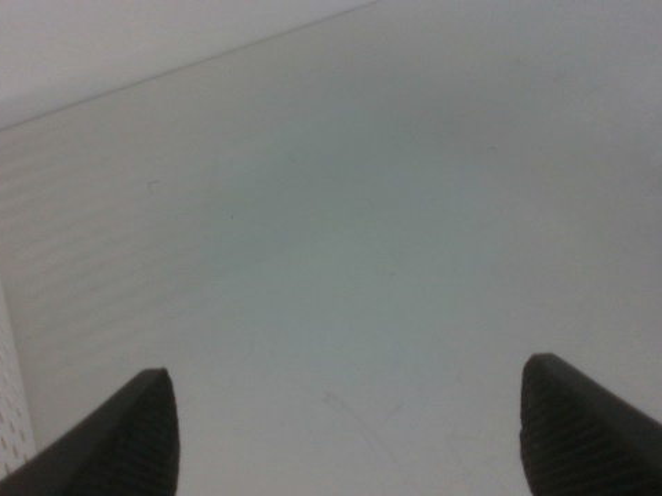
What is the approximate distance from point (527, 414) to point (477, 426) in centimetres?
28.3

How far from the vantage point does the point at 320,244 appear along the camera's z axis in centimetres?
46.4

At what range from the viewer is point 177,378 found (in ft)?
1.34

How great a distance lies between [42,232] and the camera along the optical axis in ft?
1.60

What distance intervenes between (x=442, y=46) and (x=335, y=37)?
101mm

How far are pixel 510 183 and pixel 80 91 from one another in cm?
37.6

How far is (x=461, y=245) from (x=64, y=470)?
1.304ft

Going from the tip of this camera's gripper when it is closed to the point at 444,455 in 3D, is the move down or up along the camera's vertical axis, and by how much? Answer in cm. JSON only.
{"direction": "down", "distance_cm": 9.4}

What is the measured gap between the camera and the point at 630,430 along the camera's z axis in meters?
0.09

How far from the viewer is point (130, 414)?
9.6cm

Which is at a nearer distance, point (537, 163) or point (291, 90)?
point (537, 163)

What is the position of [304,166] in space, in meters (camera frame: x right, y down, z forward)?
(-0.022, -0.067, 0.510)

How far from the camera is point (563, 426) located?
98 millimetres

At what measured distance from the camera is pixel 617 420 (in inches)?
3.49

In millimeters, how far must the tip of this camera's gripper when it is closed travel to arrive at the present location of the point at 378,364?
292

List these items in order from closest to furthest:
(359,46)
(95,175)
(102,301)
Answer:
(102,301), (95,175), (359,46)

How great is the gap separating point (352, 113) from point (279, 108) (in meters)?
0.07

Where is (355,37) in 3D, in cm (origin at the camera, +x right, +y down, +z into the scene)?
(2.3, -20.1, 59.7)

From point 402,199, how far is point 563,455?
0.39 meters

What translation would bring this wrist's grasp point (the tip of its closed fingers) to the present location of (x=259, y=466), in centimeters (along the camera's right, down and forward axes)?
(-4.8, 10.2, 25.5)

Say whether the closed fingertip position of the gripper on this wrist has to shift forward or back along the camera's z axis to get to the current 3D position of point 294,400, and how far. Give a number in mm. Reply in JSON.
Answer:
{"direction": "forward", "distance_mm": 277}

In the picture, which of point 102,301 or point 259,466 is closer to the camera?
point 259,466

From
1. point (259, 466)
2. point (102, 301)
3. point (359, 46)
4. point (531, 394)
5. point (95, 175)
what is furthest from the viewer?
point (359, 46)

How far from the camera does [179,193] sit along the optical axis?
0.50m

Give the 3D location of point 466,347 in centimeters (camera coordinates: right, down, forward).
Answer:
(8.9, 6.6, 40.9)

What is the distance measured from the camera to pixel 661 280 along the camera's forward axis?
0.43 m

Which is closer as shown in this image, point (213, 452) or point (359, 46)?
point (213, 452)
